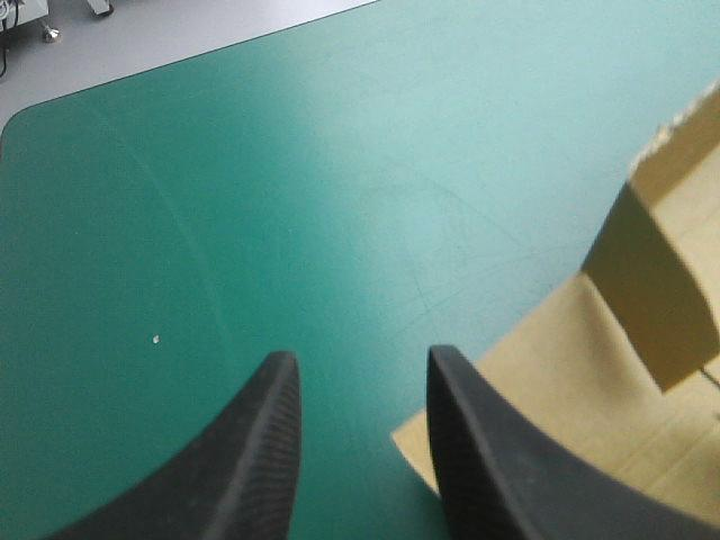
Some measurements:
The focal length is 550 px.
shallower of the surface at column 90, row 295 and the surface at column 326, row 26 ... the surface at column 90, row 295
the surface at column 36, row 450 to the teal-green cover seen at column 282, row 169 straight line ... 28.9cm
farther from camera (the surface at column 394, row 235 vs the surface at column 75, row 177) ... the surface at column 75, row 177
